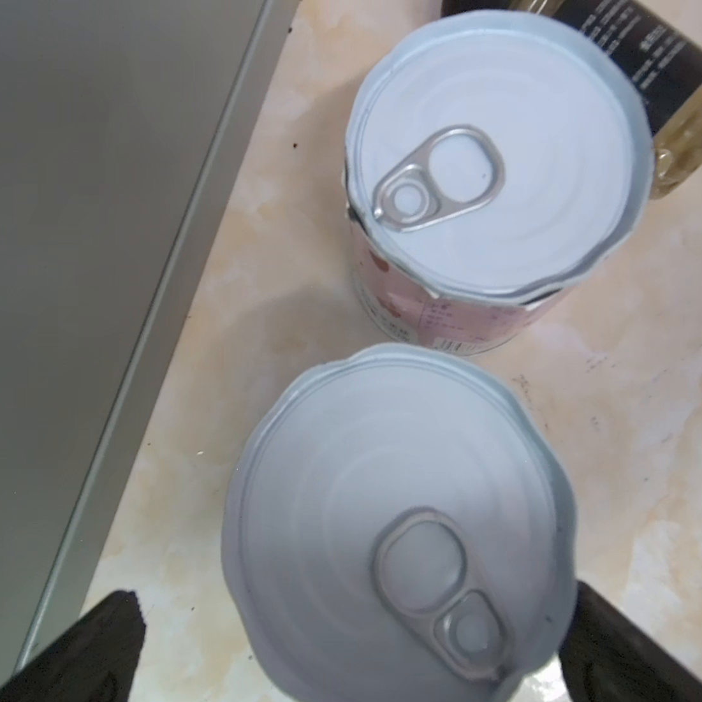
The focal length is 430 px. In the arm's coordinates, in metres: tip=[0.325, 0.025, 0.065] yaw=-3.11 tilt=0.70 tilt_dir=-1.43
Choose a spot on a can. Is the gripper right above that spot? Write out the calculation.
Can: at (349, 463)
Where the gripper would land: (341, 607)
Error right in the picture ≈ 0.003 m
Error up in the picture ≈ 0.029 m
Picture right, in the arm's axes = (cos(yaw), sin(yaw)) = (cos(-3.11), sin(-3.11)) = (-1.000, -0.032)
Picture up, in the arm's axes = (-sin(yaw), cos(yaw)) = (0.032, -1.000)
Move = error right × picture right + error up × picture up = 0.003 × (-1.000, -0.032) + 0.029 × (0.032, -1.000) = (-0.002, -0.029) m
New position = tip + move = (0.325, 0.025) + (-0.002, -0.029) = (0.323, -0.004) m
Distance to move = √((-0.002)² + (-0.029)²) = 0.029 m
Lined up (within 0.02 m)? 0.029 ≥ 0.02, so no
